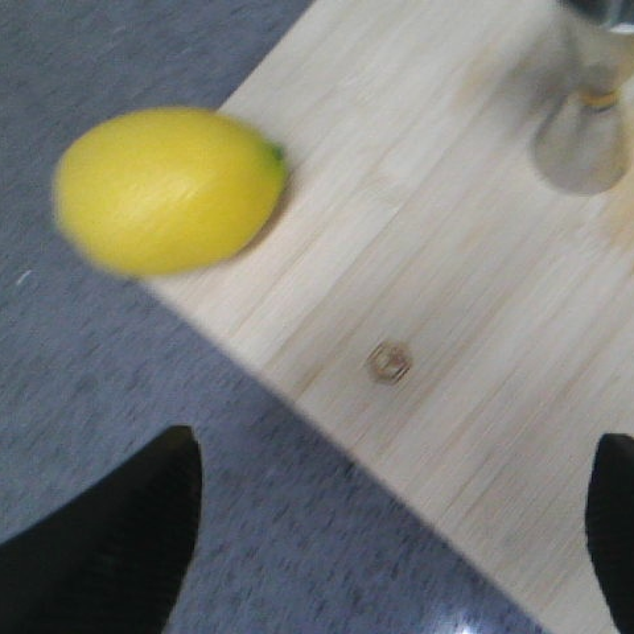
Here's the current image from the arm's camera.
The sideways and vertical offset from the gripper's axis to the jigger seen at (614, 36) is 0.062 m right and 0.074 m up.
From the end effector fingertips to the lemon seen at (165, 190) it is 0.156 m.
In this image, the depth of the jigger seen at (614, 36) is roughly 0.183 m.
